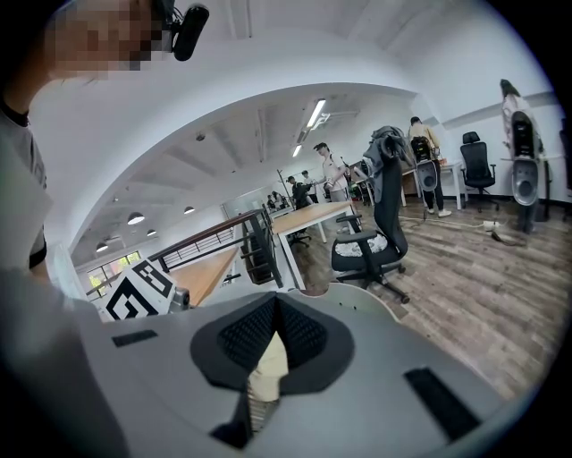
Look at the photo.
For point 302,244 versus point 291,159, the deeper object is point 291,159.
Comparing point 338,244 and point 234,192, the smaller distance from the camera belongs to point 338,244.
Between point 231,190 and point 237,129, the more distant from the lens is point 231,190.
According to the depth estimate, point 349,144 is 11.8 ft from the camera.
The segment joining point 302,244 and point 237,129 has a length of 11.5 ft.
